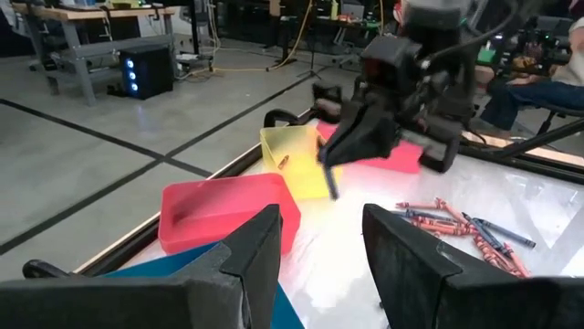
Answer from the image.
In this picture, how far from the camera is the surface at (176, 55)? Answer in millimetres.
3642 millimetres

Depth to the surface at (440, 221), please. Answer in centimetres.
52.4 centimetres

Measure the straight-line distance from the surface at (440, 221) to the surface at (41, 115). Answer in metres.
3.236 metres

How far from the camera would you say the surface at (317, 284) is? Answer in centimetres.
39.9 centimetres

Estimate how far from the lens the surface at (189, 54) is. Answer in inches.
148.3 inches

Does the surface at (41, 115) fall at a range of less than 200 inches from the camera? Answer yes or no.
yes

